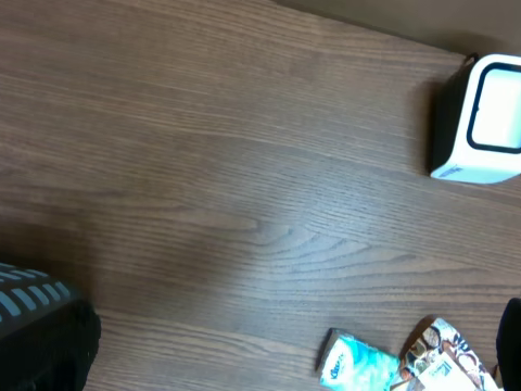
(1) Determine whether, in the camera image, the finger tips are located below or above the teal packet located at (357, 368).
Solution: above
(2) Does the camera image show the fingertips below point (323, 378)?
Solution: no
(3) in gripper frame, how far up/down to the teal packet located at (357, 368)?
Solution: 24.6 centimeters down
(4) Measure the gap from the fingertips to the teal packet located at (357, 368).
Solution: 31.3 centimeters
